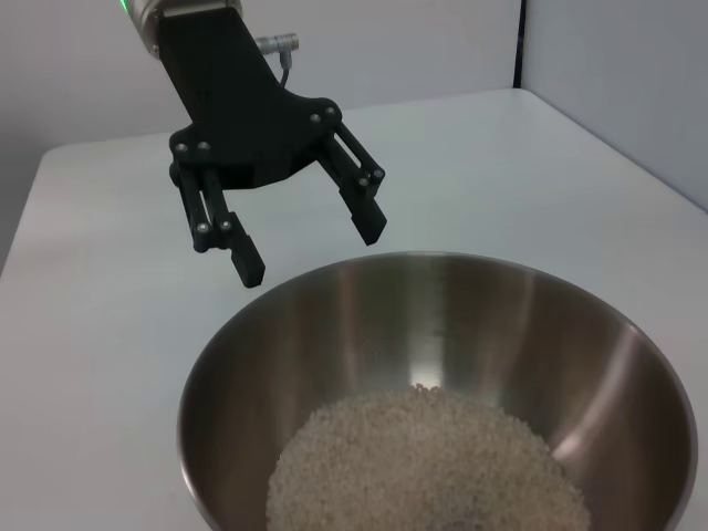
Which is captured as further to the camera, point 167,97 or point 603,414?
point 167,97

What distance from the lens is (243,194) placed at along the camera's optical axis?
67.4cm

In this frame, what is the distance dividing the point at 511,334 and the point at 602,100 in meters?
0.45

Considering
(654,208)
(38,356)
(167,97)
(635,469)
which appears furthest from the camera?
(167,97)

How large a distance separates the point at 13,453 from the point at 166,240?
9.59 inches

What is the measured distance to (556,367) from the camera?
36.4cm

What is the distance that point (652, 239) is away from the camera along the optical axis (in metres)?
0.57

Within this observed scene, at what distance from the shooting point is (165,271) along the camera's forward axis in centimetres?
55.9

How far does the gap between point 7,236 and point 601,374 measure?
0.74 meters

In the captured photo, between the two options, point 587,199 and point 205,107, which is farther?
point 587,199

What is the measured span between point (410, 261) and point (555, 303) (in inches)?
3.44

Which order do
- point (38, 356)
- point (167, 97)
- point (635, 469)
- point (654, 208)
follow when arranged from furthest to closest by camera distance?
point (167, 97), point (654, 208), point (38, 356), point (635, 469)

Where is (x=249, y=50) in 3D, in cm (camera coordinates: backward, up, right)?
(-34.9, 11.2, -5.8)

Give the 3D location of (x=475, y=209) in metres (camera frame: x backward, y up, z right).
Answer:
(-0.625, 0.054, 0.106)

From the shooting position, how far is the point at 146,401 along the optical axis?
1.418 feet

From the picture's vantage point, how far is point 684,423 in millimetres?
280

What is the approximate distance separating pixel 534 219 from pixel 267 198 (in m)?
0.26

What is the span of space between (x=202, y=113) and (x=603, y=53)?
538mm

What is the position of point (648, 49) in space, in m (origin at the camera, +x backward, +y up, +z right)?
(-0.649, 0.209, 0.276)

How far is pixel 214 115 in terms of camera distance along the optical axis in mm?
326

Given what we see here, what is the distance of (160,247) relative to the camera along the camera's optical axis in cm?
59.2

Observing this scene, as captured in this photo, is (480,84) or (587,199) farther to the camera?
(480,84)

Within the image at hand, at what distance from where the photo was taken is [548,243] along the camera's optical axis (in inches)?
22.43
